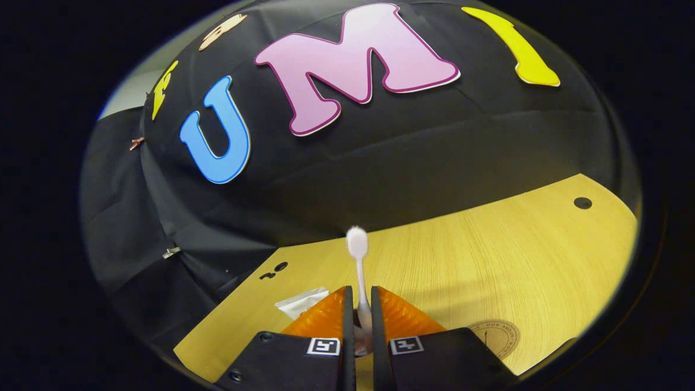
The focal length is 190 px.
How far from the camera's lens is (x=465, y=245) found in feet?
0.946

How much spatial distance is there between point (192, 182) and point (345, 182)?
55.4 cm

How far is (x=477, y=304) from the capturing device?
6.43 inches

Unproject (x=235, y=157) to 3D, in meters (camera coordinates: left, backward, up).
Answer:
(0.289, -0.419, 0.115)

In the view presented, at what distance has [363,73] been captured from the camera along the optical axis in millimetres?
278

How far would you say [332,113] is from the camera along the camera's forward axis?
331 mm

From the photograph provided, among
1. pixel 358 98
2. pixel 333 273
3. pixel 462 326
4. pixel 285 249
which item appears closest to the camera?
pixel 462 326

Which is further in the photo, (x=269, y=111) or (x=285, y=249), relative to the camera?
(x=285, y=249)

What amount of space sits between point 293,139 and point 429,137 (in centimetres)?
27.4

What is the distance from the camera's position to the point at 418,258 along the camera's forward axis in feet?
1.055

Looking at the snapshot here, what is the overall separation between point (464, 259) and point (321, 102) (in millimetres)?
413

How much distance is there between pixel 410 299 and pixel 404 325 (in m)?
0.202

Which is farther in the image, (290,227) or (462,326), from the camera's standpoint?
(290,227)

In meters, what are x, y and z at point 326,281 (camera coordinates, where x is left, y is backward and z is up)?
(0.047, -0.372, -0.211)

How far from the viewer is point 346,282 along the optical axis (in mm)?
344

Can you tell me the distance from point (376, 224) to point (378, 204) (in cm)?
7.0

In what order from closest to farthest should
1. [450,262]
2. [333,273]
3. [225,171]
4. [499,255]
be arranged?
[499,255], [450,262], [333,273], [225,171]

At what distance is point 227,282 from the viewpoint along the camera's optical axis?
2.343ft

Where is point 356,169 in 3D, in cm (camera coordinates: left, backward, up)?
(-1.8, -38.8, 6.2)

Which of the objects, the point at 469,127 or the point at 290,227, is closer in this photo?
the point at 469,127

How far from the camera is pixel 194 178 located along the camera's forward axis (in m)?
0.492

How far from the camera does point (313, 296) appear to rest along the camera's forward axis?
126mm

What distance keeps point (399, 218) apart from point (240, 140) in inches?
17.62
